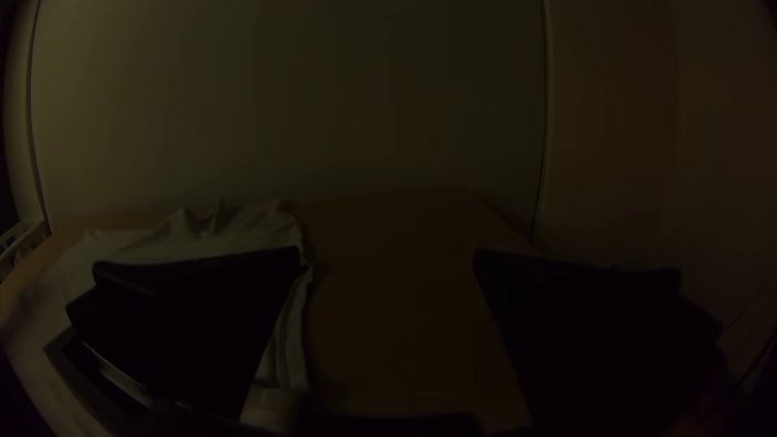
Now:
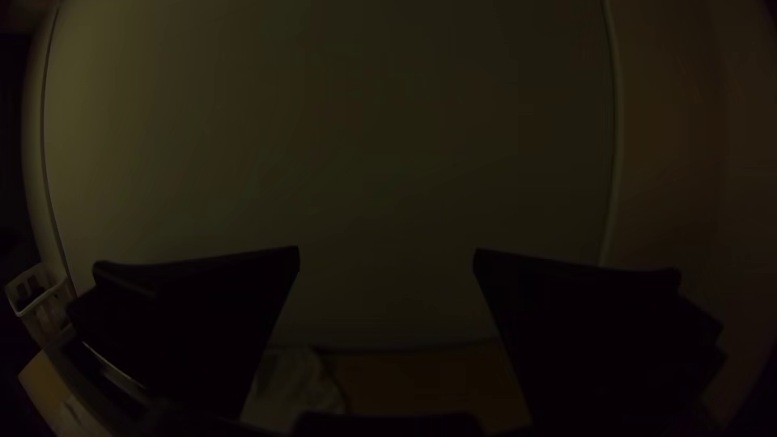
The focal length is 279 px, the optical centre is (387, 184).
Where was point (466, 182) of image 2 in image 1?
[406, 32]
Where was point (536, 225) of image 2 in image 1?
[474, 75]
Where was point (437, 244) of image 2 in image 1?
[385, 83]
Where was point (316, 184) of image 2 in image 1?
[284, 36]
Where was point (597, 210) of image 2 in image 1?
[534, 74]
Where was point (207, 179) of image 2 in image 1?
[193, 48]
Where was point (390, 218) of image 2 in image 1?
[344, 60]
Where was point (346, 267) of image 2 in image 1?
[306, 106]
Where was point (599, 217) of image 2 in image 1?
[537, 82]
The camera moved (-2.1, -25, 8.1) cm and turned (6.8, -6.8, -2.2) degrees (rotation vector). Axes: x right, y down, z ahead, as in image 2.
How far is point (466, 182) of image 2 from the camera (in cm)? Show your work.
Same point in image 1: (406, 32)
Lens distortion: too large to triangulate
Depth by eye ≈ 46.6 cm
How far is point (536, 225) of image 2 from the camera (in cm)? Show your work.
Same point in image 1: (474, 75)
Lens distortion: too large to triangulate
Depth by eye ≈ 48.8 cm
